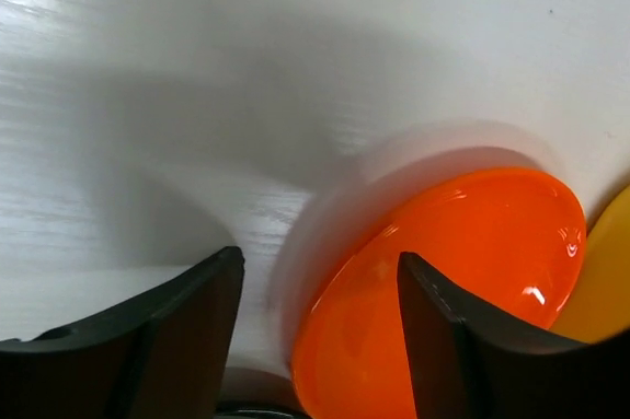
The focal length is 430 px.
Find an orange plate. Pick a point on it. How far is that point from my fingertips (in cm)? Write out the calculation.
Where the fingertips would meet: pixel (316, 257), depth ≈ 14.9 cm
Orange plate: pixel (501, 230), depth ≈ 19.1 cm
Forward = object depth - fingertip depth = 19.1 - 14.9 = 4.2 cm
Right of the fingertips ≈ 8.0 cm
Down from the fingertips ≈ -0.7 cm
Distance = sqrt(forward^2 + right^2 + down^2) = sqrt(4.2^2 + 8.0^2 + (-0.7)^2) = 9.1 cm
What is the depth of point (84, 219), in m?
0.123
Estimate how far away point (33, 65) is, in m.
0.101
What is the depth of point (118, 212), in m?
0.126
